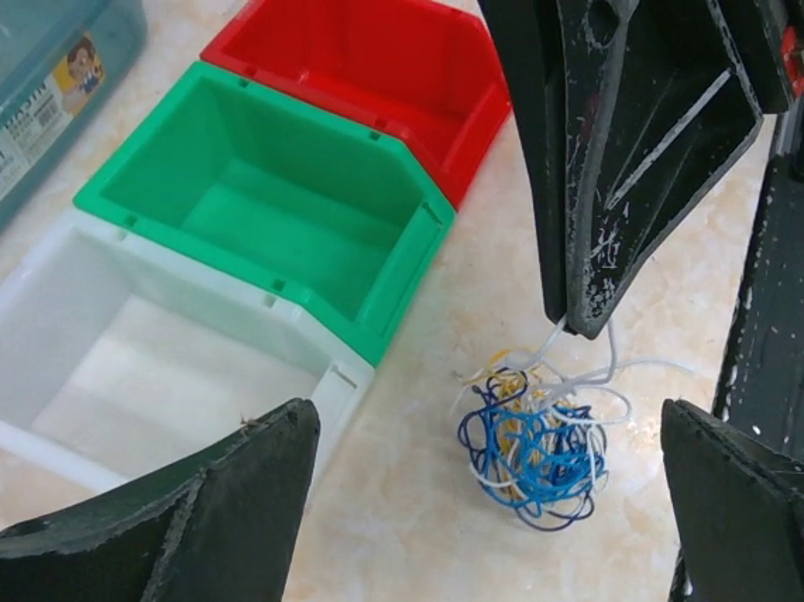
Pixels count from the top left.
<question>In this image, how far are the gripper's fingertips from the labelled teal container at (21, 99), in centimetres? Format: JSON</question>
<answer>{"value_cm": 37.1}</answer>
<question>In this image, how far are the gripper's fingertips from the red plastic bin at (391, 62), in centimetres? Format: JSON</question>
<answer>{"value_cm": 38.9}</answer>
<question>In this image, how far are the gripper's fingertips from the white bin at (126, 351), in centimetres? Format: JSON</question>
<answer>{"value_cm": 31.6}</answer>
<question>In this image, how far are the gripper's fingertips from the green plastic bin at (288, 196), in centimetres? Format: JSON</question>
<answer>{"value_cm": 33.4}</answer>
